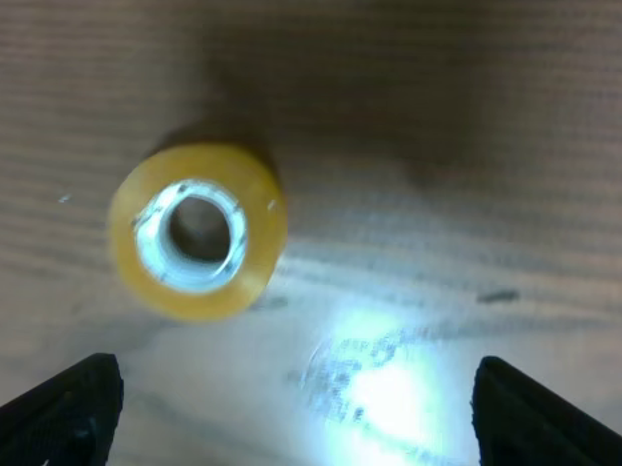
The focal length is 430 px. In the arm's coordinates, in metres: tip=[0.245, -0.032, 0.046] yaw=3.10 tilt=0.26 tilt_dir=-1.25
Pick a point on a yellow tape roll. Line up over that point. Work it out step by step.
Yellow tape roll: at (200, 292)
Spot straight below the gripper: (304, 286)
Error right in the picture ~ -0.032 m
Error up in the picture ~ 0.003 m
Picture right, in the arm's axes = (cos(yaw), sin(yaw)) = (cos(3.10), sin(3.10)) = (-0.999, 0.042)
Picture up, in the arm's axes = (-sin(yaw), cos(yaw)) = (-0.042, -0.999)
Move = error right * picture right + error up * picture up = -0.032 * (-0.999, 0.042) + 0.003 * (-0.042, -0.999) = (0.032, -0.004) m
Goal = tip + move = (0.245, -0.032) + (0.032, -0.004) = (0.277, -0.036) m
Length of the move = sqrt(0.032**2 + (-0.004)**2) = 0.032 m
Lined up already (within 0.02 m)? 0.032 >= 0.02, so no
